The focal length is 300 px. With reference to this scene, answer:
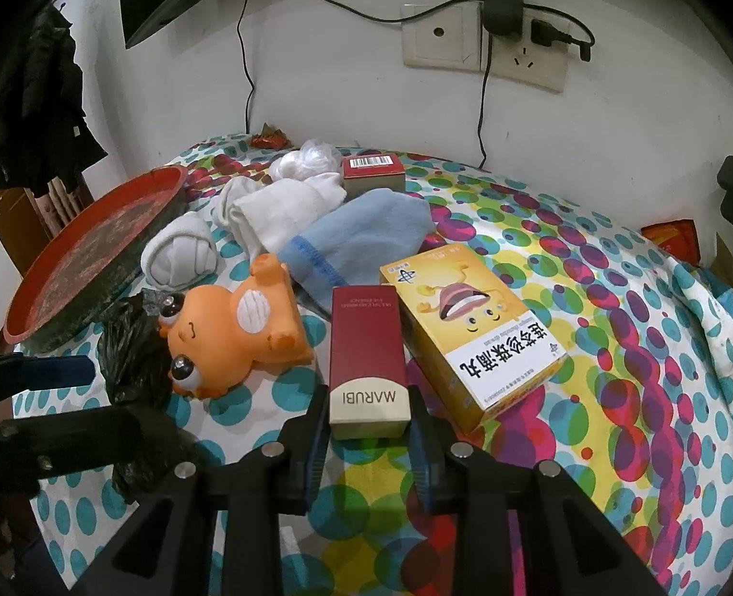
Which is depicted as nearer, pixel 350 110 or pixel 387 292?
pixel 387 292

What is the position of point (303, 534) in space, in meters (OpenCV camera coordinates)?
(-0.025, 0.094, 0.088)

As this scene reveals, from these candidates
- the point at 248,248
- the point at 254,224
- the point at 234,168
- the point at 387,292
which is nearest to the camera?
the point at 387,292

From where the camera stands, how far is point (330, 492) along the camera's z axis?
0.330 ft

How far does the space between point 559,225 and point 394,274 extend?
188mm

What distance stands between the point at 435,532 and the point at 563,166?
0.333m

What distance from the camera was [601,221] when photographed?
229 mm

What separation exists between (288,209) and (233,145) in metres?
0.336

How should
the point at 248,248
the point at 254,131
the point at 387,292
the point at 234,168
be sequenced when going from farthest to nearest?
the point at 254,131 → the point at 234,168 → the point at 248,248 → the point at 387,292

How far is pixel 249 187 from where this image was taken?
20.1 cm

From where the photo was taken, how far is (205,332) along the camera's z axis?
4.37 inches

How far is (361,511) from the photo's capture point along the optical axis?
0.095 metres

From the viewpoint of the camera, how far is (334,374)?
0.105 metres

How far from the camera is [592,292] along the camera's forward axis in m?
0.165

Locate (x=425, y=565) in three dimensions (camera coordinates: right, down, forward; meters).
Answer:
(0.023, 0.101, 0.076)

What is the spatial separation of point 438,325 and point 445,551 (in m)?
0.095

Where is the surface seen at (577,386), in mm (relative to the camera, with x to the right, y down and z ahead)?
(111, 45, 121)

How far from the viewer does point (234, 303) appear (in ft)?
0.400

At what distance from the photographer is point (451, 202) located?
246 millimetres

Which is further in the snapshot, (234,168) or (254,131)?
(254,131)

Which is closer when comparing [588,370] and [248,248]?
[588,370]

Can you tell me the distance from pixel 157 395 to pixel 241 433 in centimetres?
5.3

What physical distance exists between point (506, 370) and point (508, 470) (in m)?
0.043
